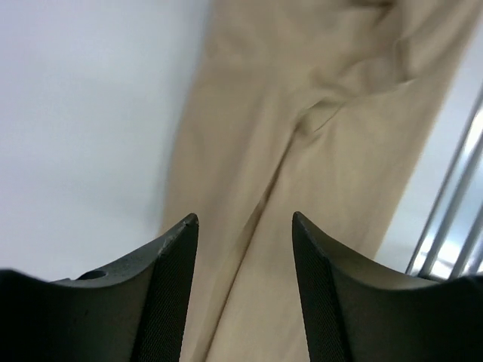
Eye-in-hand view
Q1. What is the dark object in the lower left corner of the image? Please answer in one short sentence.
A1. It is a black finger of the gripper.

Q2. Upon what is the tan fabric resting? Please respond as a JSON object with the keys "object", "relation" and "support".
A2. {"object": "tan fabric", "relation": "on", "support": "white surface"}

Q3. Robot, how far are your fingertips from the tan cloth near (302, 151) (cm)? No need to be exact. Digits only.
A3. 14

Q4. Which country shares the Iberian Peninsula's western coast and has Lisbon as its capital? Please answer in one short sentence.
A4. The country is Portugal.

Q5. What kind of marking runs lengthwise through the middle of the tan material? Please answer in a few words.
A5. A long fold or crease

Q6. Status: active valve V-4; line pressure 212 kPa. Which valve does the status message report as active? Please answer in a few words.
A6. Valve V-4

